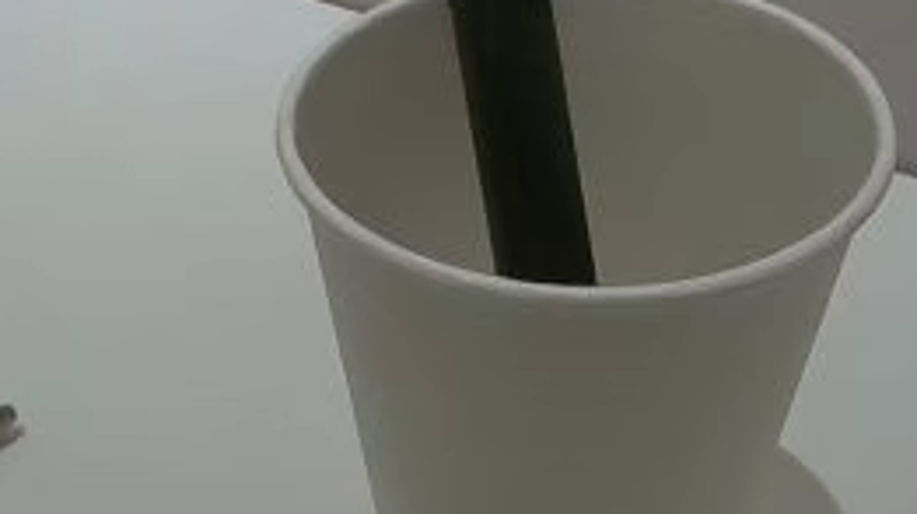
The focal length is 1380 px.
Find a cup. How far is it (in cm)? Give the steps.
Position in the image: (568, 442)
Opposite edges: (350, 394), (838, 266)
Span in pixels = sqrt((838 - 350)^2 + (394 - 266)^2) = 505 px
Physical span ≈ 7.2 cm
Depth = focal length * physical span / span in pixels = 1380 * 7.2 / 505 = 19.7 cm
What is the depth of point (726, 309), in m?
0.170
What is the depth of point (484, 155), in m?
0.219
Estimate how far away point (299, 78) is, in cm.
20.1
